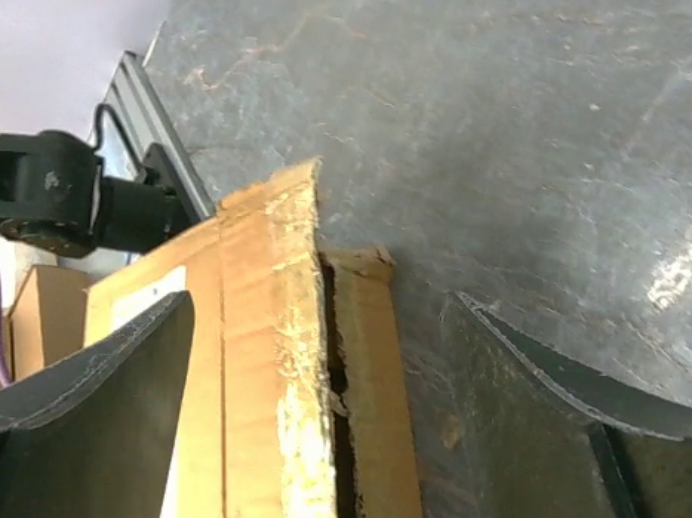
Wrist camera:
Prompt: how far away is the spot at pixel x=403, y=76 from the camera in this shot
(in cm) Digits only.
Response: 33.4

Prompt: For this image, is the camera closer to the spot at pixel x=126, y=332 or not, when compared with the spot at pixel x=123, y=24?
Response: yes

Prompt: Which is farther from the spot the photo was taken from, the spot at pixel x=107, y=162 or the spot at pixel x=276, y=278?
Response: spot at pixel x=107, y=162

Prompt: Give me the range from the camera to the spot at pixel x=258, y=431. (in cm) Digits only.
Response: 20.2

